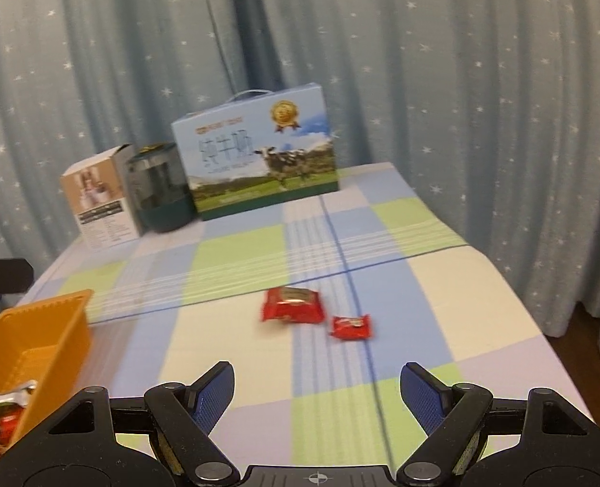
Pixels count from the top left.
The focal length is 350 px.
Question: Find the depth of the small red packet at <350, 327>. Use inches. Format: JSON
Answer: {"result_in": 13.2}

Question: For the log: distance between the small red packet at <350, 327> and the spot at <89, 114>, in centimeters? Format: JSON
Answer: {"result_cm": 85.3}

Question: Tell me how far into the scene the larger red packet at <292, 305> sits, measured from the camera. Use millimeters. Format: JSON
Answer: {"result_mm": 366}

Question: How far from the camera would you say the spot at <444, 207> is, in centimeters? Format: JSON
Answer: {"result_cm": 91.2}

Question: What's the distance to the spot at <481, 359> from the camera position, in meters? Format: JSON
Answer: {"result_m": 0.281}

